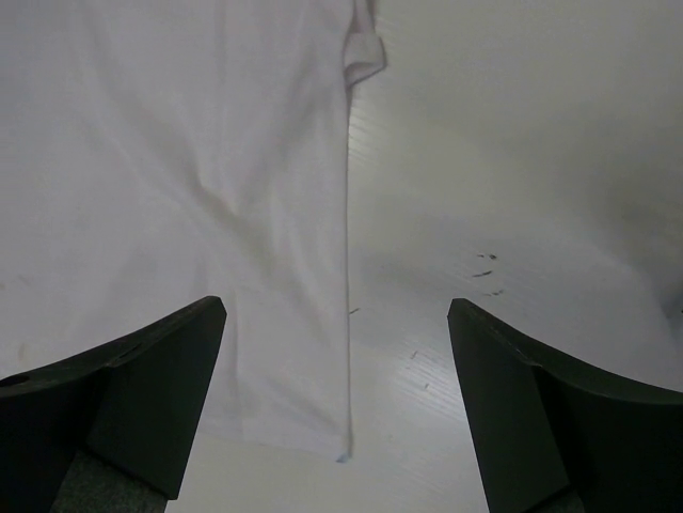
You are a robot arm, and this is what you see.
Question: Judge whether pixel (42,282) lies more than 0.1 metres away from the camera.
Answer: Yes.

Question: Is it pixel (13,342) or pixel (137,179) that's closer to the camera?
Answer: pixel (137,179)

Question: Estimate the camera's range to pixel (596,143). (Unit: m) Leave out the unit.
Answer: 0.216

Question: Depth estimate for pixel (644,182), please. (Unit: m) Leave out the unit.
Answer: 0.217

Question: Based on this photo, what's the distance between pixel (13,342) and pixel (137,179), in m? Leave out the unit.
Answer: 0.175

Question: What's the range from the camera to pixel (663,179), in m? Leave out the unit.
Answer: 0.215

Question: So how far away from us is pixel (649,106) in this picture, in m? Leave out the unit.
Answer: 0.208

